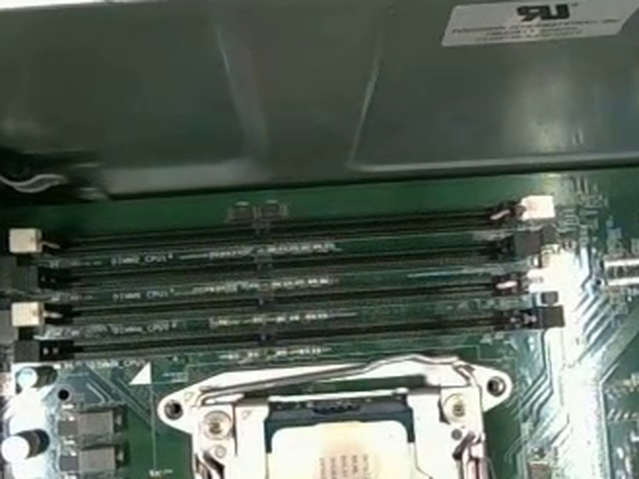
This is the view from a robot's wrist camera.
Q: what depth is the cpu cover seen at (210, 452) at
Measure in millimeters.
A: 216 mm.
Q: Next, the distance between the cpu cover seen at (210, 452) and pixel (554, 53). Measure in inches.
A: 5.6 in.
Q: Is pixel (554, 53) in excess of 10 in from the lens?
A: No.
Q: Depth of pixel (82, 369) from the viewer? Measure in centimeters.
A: 22.2 cm.
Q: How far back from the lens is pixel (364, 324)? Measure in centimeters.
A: 22.4 cm.
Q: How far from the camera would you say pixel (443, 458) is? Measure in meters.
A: 0.215 m.
